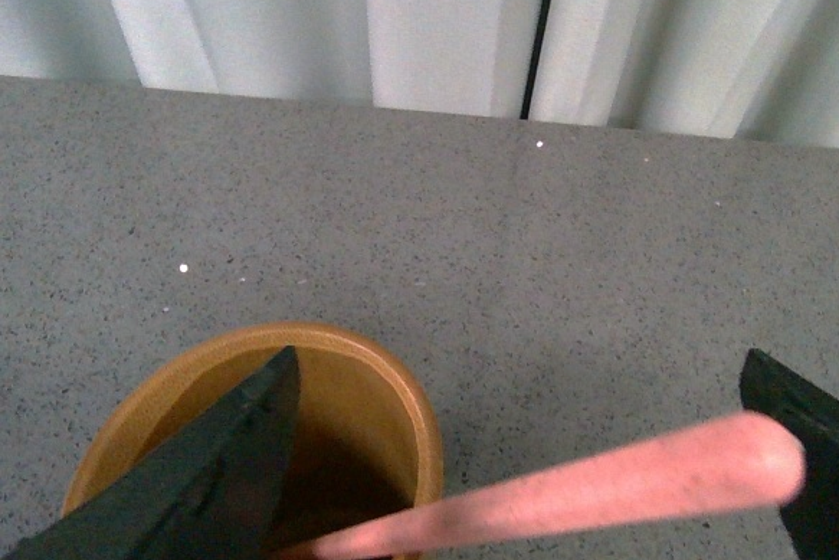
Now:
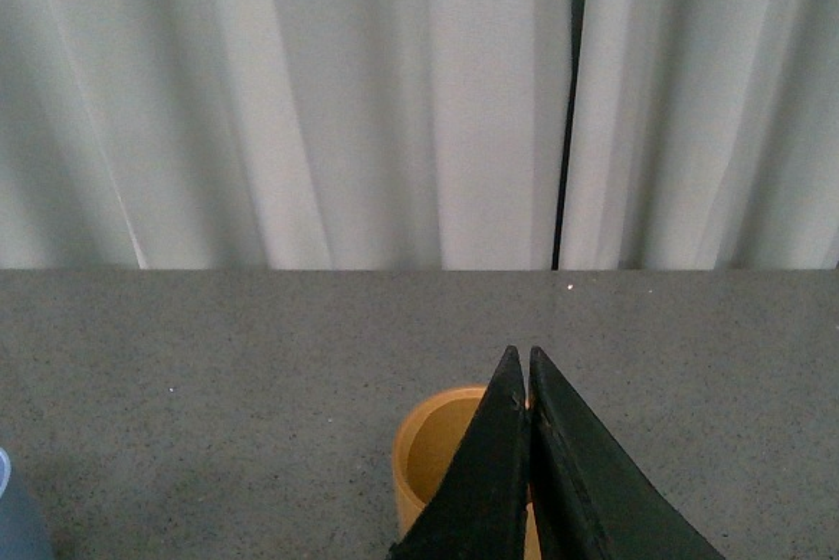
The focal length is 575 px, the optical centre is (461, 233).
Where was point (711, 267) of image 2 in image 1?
[730, 135]
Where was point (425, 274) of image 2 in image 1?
[346, 110]
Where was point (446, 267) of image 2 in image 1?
[376, 102]
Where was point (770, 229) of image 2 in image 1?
[815, 92]
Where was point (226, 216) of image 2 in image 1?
[66, 3]
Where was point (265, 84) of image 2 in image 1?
out of view
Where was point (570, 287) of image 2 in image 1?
[539, 144]
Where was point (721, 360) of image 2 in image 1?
[730, 264]
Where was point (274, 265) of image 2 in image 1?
[137, 80]
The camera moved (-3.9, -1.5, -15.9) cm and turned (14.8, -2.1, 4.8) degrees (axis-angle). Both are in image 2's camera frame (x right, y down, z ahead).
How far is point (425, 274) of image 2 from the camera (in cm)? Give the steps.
Match in image 1: (346, 110)
Lens distortion: small
Corrected for the turn = (346, 110) rotated by (-14.8, 2.1, -4.8) degrees = (366, 269)
Parallax in x = 366 - 425 = -59 px
Pixels from centre = 366 - 461 = -95 px
Depth = (focal length × move right - pixels from centre × move ahead) / parallax = (575 × (-3.9) - (-95) × (-15.9)) / (-59) = (-2242.5 - 1510.5) / (-59) = -3753 / (-59) = 63.6 cm
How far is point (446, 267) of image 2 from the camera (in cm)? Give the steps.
Match in image 1: (376, 102)
Lens distortion: small
Corrected for the turn = (376, 102) rotated by (-14.8, 2.1, -4.8) degrees = (395, 259)
Parallax in x = 395 - 446 = -51 px
Pixels from centre = 395 - 461 = -66 px
Depth = (focal length × move right - pixels from centre × move ahead) / parallax = (575 × (-3.9) - (-66) × (-15.9)) / (-51) = (-2242.5 - 1049.4) / (-51) = -3291.9 / (-51) = 64.5 cm
